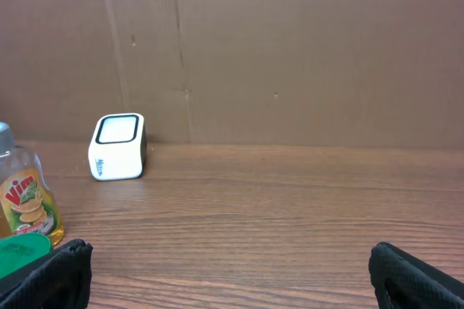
Report the depth value at the yellow bottle seen at (17, 197). Answer: The camera is 30.6 centimeters from the yellow bottle seen at (17, 197).
how much left or right till im lined up with the yellow bottle seen at (17, 197) Answer: Roughly 24.5 centimeters left.
